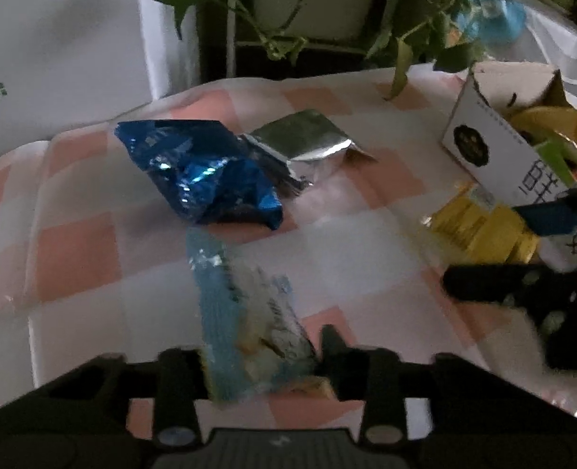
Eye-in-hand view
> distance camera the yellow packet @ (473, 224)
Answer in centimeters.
15.2cm
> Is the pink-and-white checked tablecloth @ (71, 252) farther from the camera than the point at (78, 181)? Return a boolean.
false
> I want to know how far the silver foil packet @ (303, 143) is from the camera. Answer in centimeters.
23.7cm
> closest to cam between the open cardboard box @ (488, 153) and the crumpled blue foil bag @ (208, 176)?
the crumpled blue foil bag
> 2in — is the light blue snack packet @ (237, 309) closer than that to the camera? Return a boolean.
false
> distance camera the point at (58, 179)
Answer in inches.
9.0in
